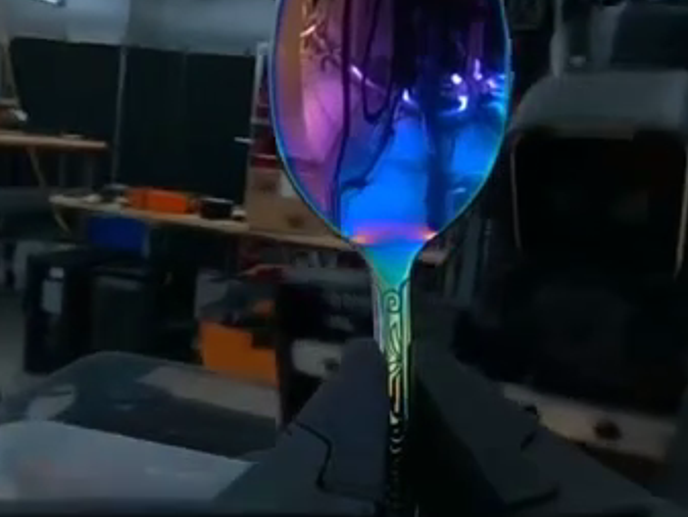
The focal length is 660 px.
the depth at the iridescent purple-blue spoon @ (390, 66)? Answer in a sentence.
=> I'd say 0.3 ft.
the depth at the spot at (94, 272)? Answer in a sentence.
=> I'd say 9.1 ft.
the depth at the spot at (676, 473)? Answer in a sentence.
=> I'd say 0.4 ft.
